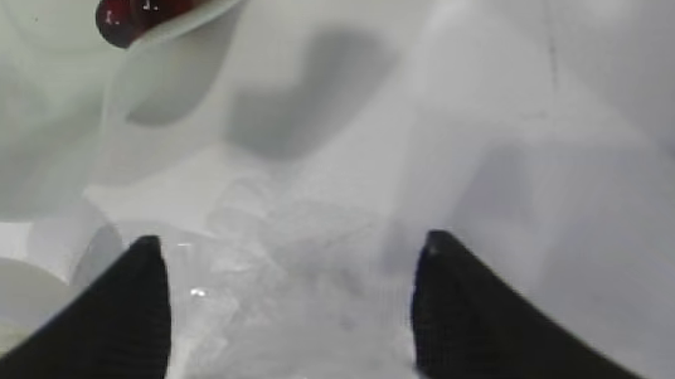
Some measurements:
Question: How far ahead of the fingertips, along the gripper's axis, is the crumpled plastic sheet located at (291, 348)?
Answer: Around 3.2 centimeters forward.

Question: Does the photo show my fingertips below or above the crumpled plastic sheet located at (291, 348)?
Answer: In the photo, the fingertips are above the crumpled plastic sheet located at (291, 348).

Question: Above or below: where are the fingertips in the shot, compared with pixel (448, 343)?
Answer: The fingertips appear above pixel (448, 343) in the shot.

